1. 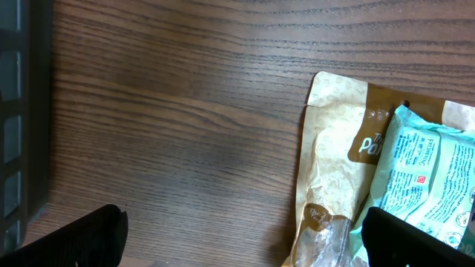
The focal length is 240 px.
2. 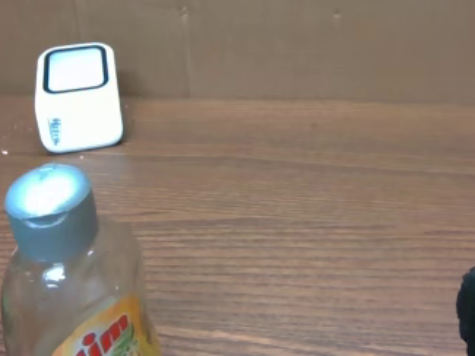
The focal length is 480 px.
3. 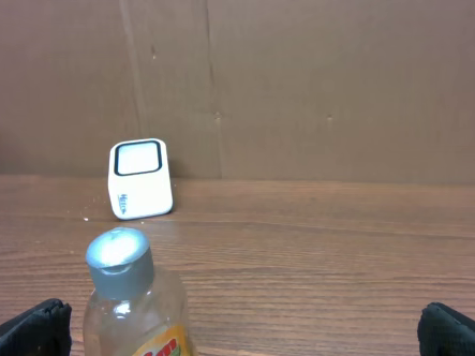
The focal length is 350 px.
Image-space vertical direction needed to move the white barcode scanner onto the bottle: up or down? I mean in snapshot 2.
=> Down
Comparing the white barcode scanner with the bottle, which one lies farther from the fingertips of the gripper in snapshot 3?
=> The white barcode scanner
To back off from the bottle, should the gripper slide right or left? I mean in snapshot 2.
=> Right
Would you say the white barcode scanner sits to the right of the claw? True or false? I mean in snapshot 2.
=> False
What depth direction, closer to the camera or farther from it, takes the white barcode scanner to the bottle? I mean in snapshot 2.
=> Closer
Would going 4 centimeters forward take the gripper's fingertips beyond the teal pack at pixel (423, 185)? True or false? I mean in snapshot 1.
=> False
